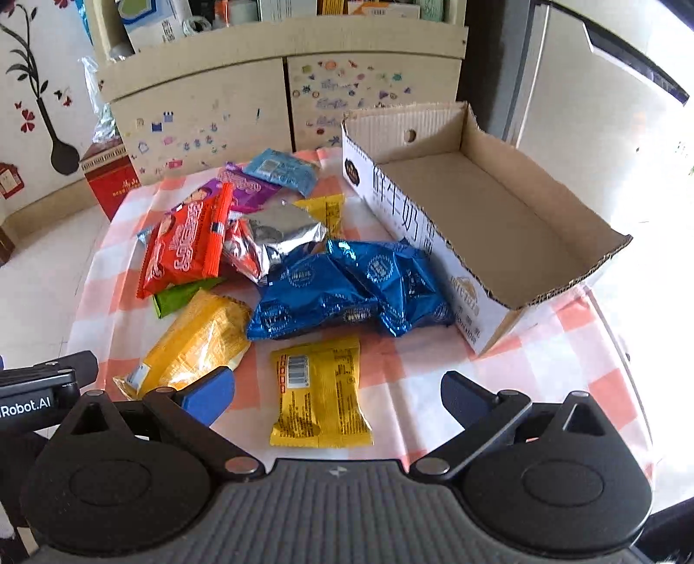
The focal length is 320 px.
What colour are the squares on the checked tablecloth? The squares are pinkish-orange and white.
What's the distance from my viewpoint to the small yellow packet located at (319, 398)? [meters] 0.210 metres
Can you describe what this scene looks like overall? A robot gripper is held open over a small table covered with a checked cloth. A pile of shiny, colourful packets lies on the table beside an empty cardboard box. Behind it are a cream cabinet with stickers on its doors and a grey appliance that looks like a fridge.
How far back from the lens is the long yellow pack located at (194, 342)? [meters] 0.205 metres
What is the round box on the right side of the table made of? The box is rectangular, and it's cardboard.
